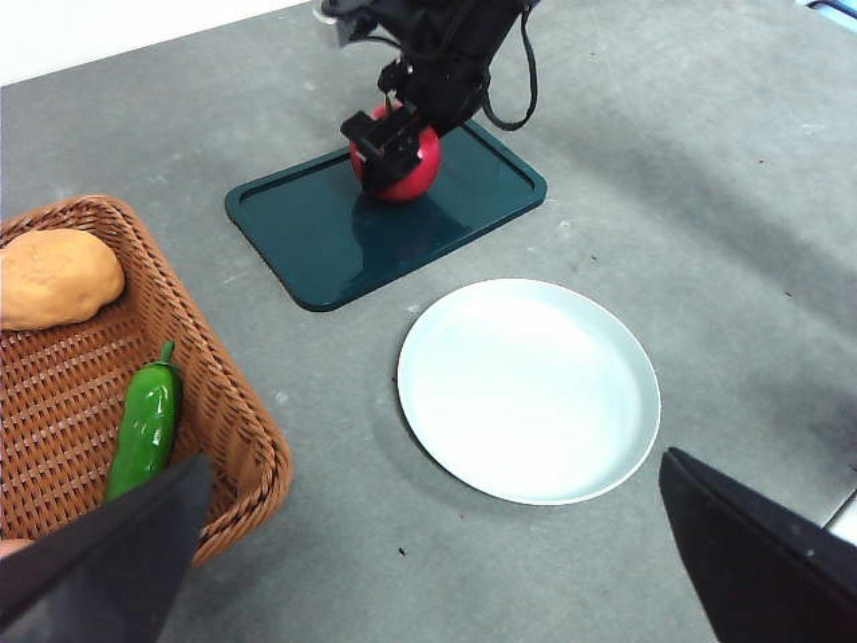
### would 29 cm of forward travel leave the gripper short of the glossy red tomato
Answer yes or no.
Yes.

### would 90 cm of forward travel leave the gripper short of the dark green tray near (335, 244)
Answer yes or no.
No.

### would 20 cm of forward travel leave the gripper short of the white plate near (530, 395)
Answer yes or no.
Yes.

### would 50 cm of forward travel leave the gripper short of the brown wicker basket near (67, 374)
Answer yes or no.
No.

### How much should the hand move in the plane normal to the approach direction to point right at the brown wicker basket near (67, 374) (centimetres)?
25.3 cm to the left, then 10.8 cm down.

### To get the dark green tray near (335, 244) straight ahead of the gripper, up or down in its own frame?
Down.

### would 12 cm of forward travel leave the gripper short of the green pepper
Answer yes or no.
Yes.

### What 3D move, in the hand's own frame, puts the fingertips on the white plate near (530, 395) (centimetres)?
6.6 cm to the right, then 13.4 cm down, then 29.1 cm forward.

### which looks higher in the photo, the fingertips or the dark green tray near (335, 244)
The dark green tray near (335, 244).

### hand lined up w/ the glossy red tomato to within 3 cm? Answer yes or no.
Yes.

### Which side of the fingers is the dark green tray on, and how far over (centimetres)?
8.9 cm to the left.

